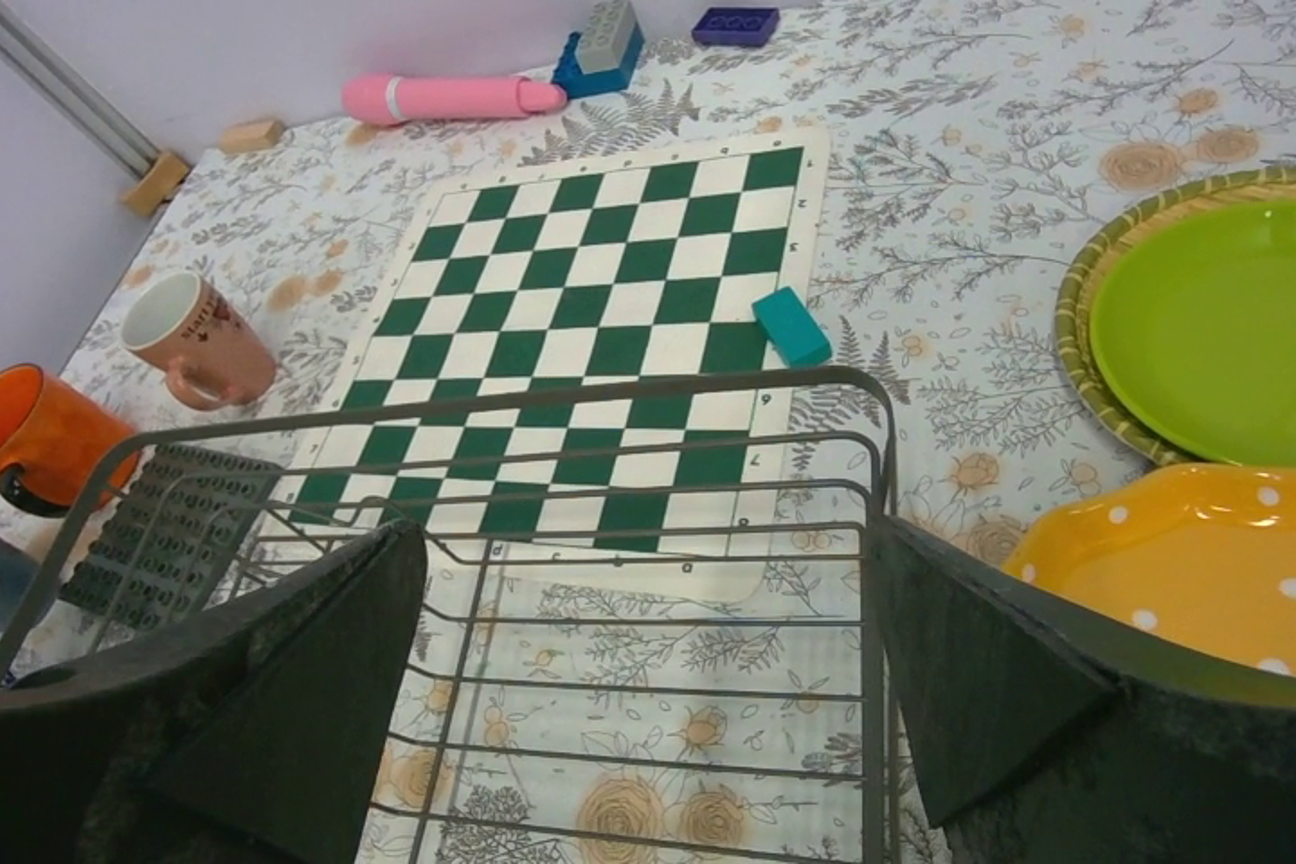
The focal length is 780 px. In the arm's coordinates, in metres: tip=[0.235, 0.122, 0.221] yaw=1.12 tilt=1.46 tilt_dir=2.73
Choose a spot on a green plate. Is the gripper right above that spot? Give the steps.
Green plate: at (1264, 324)
Spot straight below the gripper: (828, 756)
Error right in the picture: about 0.212 m
Error up in the picture: about 0.159 m
Picture right, in the arm's axes = (cos(yaw), sin(yaw)) = (cos(1.12), sin(1.12)) = (0.436, 0.900)
Picture up, in the arm's axes = (-sin(yaw), cos(yaw)) = (-0.900, 0.436)
Move = error right * picture right + error up * picture up = 0.212 * (0.436, 0.900) + 0.159 * (-0.900, 0.436) = (-0.051, 0.260) m
Goal = tip + move = (0.235, 0.122) + (-0.051, 0.260) = (0.184, 0.382) m
Length of the move = sqrt((-0.051)^2 + 0.260^2) = 0.265 m
Lined up (within 0.02 m)? 0.265 >= 0.02, so no
